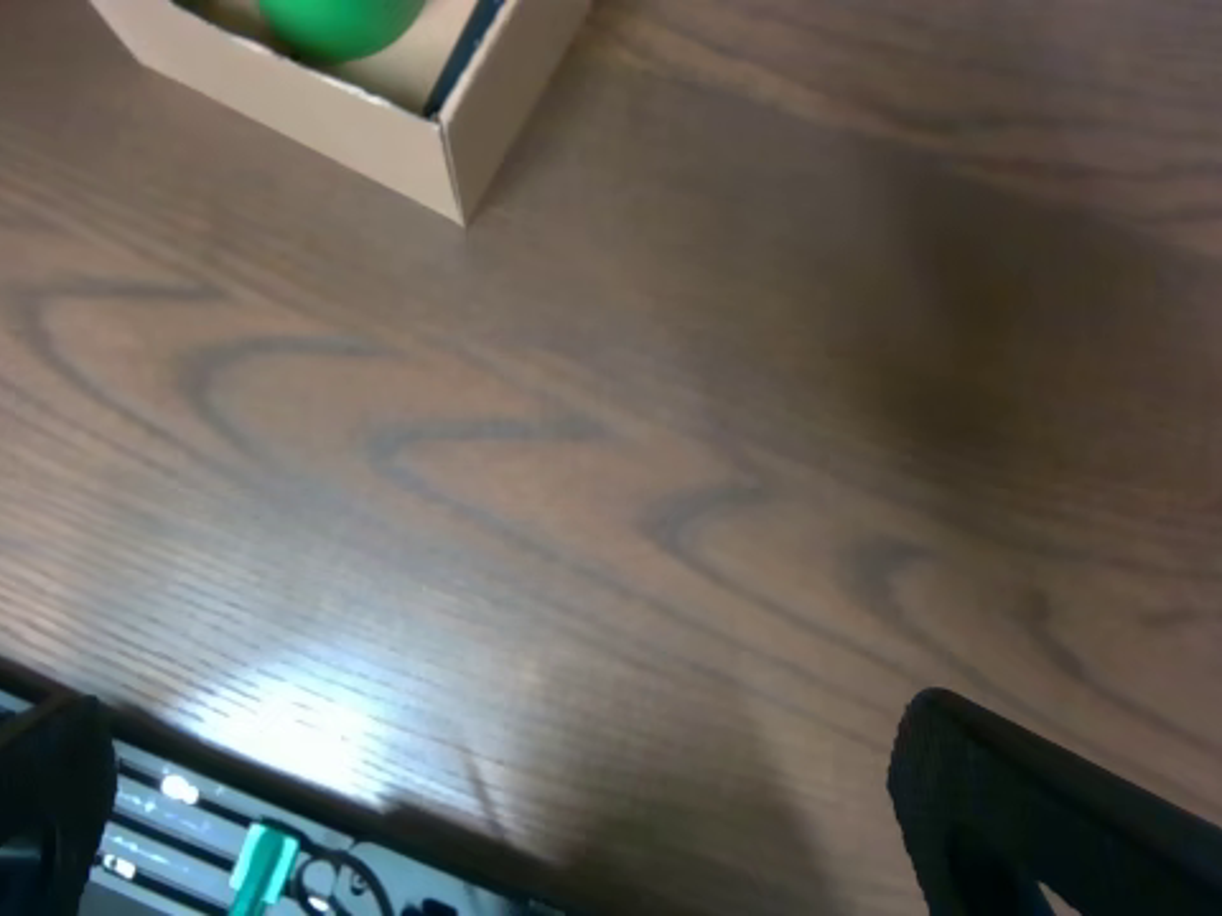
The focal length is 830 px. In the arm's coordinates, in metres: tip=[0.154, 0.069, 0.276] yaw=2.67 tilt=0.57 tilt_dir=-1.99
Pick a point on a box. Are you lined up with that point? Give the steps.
Box: at (434, 156)
Where the gripper would land: (520, 619)
Offset right in the image ~ -0.036 m
Offset up in the image ~ 0.191 m
Image right, in the arm's axes = (cos(yaw), sin(yaw)) = (cos(2.67), sin(2.67)) = (-0.891, 0.454)
Image up, in the arm's axes = (-sin(yaw), cos(yaw)) = (-0.454, -0.891)
Move = offset right * image right + offset up * image up = -0.036 * (-0.891, 0.454) + 0.191 * (-0.454, -0.891) = (-0.055, -0.187) m
Target = tip + move = (0.154, 0.069) + (-0.055, -0.187) = (0.099, -0.118) m
Distance to move = sqrt((-0.055)**2 + (-0.187)**2) = 0.195 m
Lined up (within 0.02 m)? 0.195 >= 0.02, so no
